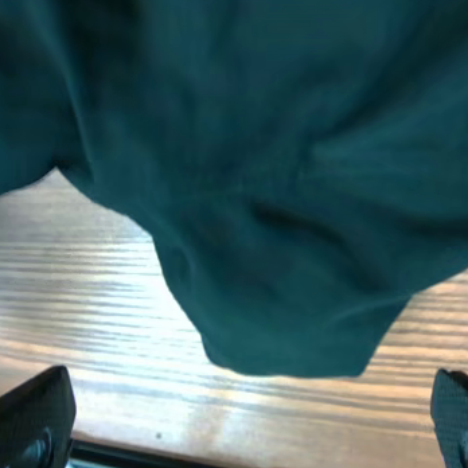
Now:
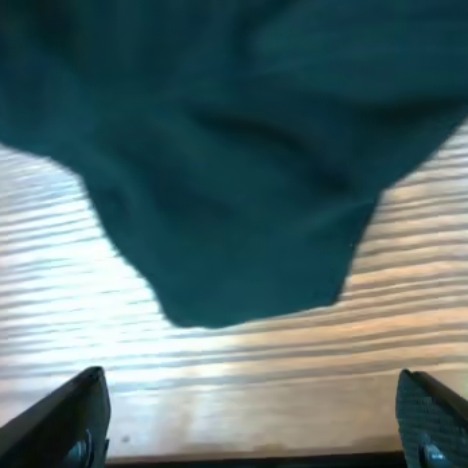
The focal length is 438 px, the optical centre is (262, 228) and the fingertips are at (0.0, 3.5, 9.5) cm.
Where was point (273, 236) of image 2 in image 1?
[310, 314]
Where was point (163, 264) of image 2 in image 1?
[211, 318]
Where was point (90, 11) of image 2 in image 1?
[179, 116]
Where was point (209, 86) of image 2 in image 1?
[270, 183]
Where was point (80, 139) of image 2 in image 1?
[154, 209]
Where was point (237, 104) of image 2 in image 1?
[293, 201]
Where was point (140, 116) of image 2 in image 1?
[207, 199]
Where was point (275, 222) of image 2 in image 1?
[313, 303]
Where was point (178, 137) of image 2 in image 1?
[237, 221]
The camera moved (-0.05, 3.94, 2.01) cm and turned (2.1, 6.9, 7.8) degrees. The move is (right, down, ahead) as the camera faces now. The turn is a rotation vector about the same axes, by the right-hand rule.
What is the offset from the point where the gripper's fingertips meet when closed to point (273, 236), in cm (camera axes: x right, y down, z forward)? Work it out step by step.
In image 1: (310, 314)
Lens distortion: small
Without the rotation = (310, 314) rotated by (-2.1, -6.9, -7.8) degrees = (270, 326)
Disparity in y = 326 - 236 = 90 px
Pixels from centre = 326 - 228 = 98 px
Depth = (focal length * move down - pixels from centre * move ahead) / disparity = (438 * 3.94 - 98 * 2.01) / 90 = (1725.72 - 196.98) / 90 = 1528.74 / 90 = 17.0 cm
Right of the camera = (x - centre x) * depth / focal length = (273 - 262) * 17.0 / 438 = 0.4 cm
Down from the camera = (y - centre y) * depth / focal length = (236 - 228) * 17.0 / 438 = 0.3 cm
Offset = (right, down, depth) - fingertips = (0.4, 0.3, 17.0) - (0.0, 3.5, 9.5) = (0.4, -3.2, 7.5) cm
Would closing now pinch that exact spot? no
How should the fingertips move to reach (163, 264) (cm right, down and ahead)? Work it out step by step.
In image 1: (211, 318)
Lens distortion: small
Without the rotation = (211, 318) rotated by (-2.1, -6.9, -7.8) degrees = (170, 347)
Disparity in y = 347 - 264 = 83 px
Pixels from centre = 347 - 228 = 119 px
Depth = (focal length * move down - pixels from centre * move ahead) / disparity = (438 * 3.94 - 119 * 2.01) / 83 = (1725.72 - 239.19) / 83 = 1486.53 / 83 = 17.9 cm
Right of the camera = (x - centre x) * depth / focal length = (163 - 262) * 17.9 / 438 = -4.0 cm
Down from the camera = (y - centre y) * depth / focal length = (264 - 228) * 17.9 / 438 = 1.5 cm
Offset = (right, down, depth) - fingertips = (-4.0, 1.5, 17.9) - (0.0, 3.5, 9.5) = (-4.0, -2.0, 8.4) cm
Would closing now pinch that exact spot? no
